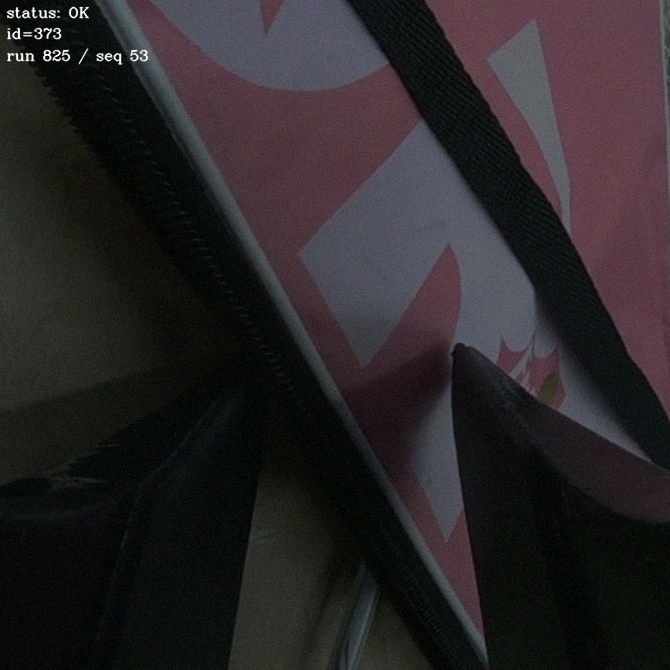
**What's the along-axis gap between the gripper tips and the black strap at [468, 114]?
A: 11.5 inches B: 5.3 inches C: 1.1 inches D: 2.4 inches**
D

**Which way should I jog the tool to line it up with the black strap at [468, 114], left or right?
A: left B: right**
B

